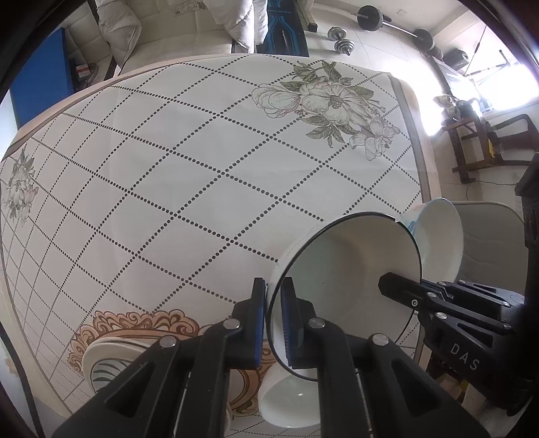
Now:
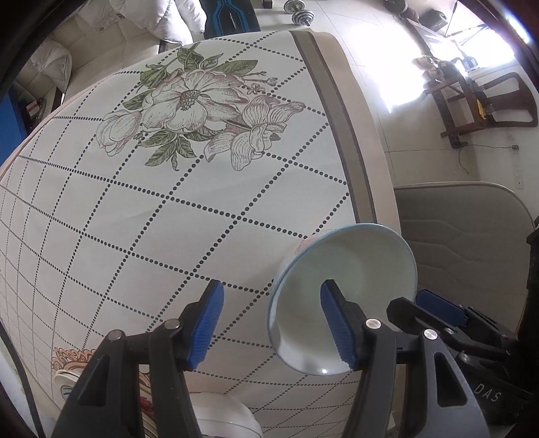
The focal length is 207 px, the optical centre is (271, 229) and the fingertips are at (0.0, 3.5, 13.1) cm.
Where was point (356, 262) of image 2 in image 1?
[425, 238]
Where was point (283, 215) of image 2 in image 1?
[390, 196]
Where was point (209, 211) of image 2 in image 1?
[351, 181]
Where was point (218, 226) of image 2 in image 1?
[355, 193]
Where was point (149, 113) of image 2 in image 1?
[307, 99]
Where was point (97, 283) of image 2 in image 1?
[231, 225]
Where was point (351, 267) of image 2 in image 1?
[422, 238]
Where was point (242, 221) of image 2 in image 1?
[370, 194]
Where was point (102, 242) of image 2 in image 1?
[249, 186]
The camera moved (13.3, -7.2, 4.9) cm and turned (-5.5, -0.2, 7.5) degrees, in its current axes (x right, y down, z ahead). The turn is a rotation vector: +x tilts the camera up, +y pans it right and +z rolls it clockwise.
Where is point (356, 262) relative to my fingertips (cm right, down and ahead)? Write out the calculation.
In image 1: (425, 238)
Lens distortion: too large to triangulate
Estimated depth ≈ 17.4 cm
Right of the camera ≈ 7.7 cm
Down from the camera ≈ 3.0 cm
From the fingertips = (right, down, depth) − fingertips = (7.7, 3.0, 17.4) − (0.0, 3.5, 13.1) = (7.7, -0.5, 4.3) cm
Between the fingers? no
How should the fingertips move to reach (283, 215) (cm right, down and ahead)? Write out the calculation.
In image 1: (390, 196)
Lens distortion: too large to triangulate
Estimated depth ≈ 17.2 cm
Right of the camera = (x − centre x) × depth / focal length = (283 − 271) × 17.2 / 207 = 1.0 cm
Down from the camera = (y − centre y) × depth / focal length = (215 − 229) × 17.2 / 207 = -1.2 cm
From the fingertips = (right, down, depth) − fingertips = (1.0, -1.2, 17.2) − (0.0, 3.5, 13.1) = (1.0, -4.7, 4.1) cm
Between the fingers? no
